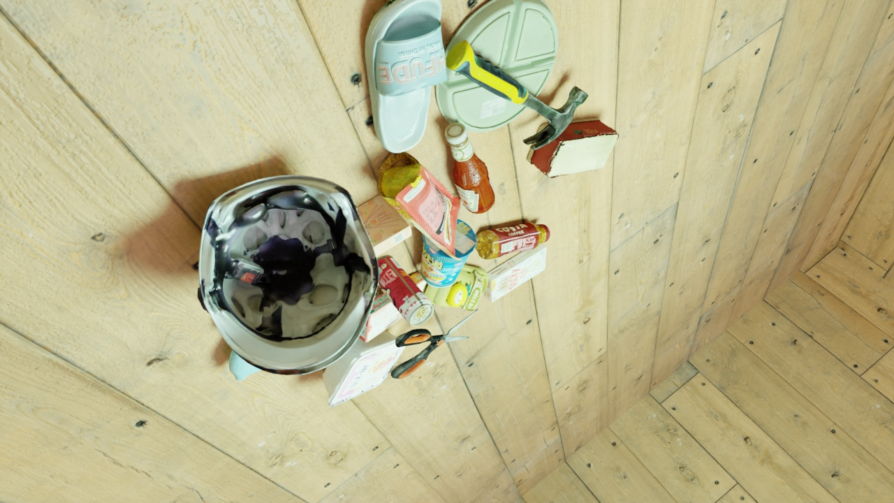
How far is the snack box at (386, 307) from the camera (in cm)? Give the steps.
Endpoints: (413, 274), (364, 342)
True size ≈ 15.7 cm
Size in the image = sqrt((413 - 364)^2 + (342 - 274)^2) = 84 px
Focal length ≈ 640 px
Distance = focal length * true size / size in the image = 640 * 15.7 / 84 = 119.6 cm
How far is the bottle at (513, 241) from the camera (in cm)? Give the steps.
Endpoints: (475, 247), (550, 233)
True size ≈ 15.5 cm
Size in the image = sqrt((550 - 475)^2 + (247 - 233)^2) = 76 px
Distance = focal length * true size / size in the image = 640 * 15.5 / 76 = 130.5 cm
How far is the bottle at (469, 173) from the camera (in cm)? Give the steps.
Endpoints: (455, 122), (481, 213)
True size ≈ 15.7 cm
Size in the image = sqrt((481 - 455)^2 + (213 - 122)^2) = 95 px
Distance = focal length * true size / size in the image = 640 * 15.7 / 95 = 105.8 cm
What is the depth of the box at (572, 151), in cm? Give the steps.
Endpoints: (527, 155), (616, 140)
True size ≈ 17.1 cm
Size in the image = sqrt((616 - 527)^2 + (155 - 140)^2) = 90 px
Distance = focal length * true size / size in the image = 640 * 17.1 / 90 = 121.6 cm
